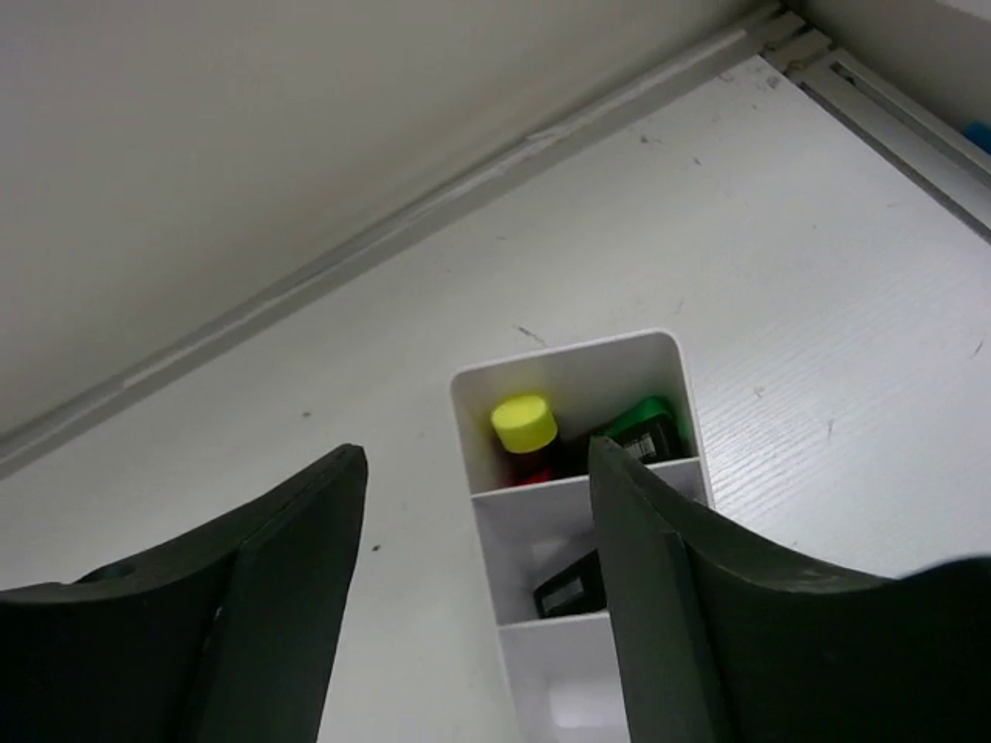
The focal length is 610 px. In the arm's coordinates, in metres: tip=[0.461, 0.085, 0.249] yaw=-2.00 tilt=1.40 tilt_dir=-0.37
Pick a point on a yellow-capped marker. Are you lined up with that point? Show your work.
Yellow-capped marker: pixel (525, 420)
Going straight down, the gripper lands at: (607, 598)
Gap right in the image ≈ -0.014 m
Gap up in the image ≈ 0.056 m
Image right, in the arm's axes = (cos(yaw), sin(yaw)) = (cos(-2.00), sin(-2.00)) = (-0.416, -0.909)
Image up, in the arm's axes = (-sin(yaw), cos(yaw)) = (0.909, -0.416)
Move = gap right * image right + gap up * image up = -0.014 * (-0.416, -0.909) + 0.056 * (0.909, -0.416) = (0.057, -0.011) m
New position = tip + move = (0.461, 0.085) + (0.057, -0.011) = (0.518, 0.074) m
Length of the move = sqrt(0.057^2 + (-0.011)^2) = 0.058 m
Lined up (within 0.02 m)? 0.058 >= 0.02, so no
